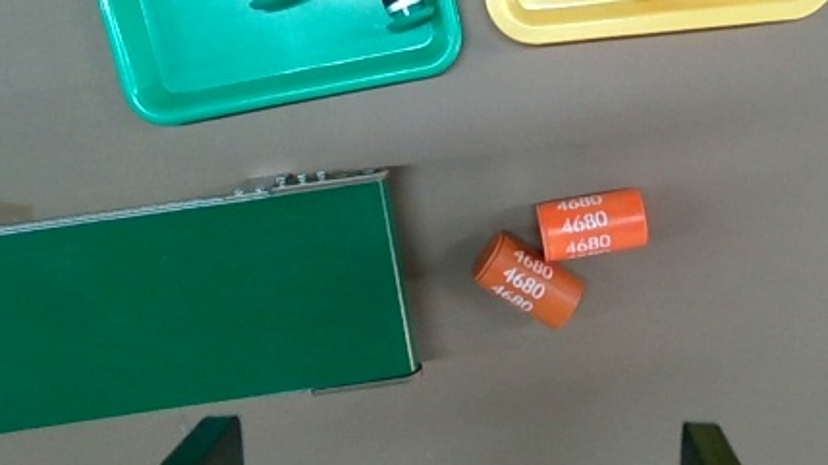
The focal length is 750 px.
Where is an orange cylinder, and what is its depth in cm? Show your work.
Position in the image: (510, 271)
Edges: (483, 253), (573, 309)
Apparent span = sqrt((573 - 483)^2 + (309 - 253)^2) = 106 px
True span: about 8.6 cm
Distance = focal length * true span / apparent span = 750 * 8.6 / 106 = 60.8 cm
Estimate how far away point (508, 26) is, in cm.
55.1
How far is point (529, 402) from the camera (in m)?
0.643
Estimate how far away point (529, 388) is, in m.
0.640
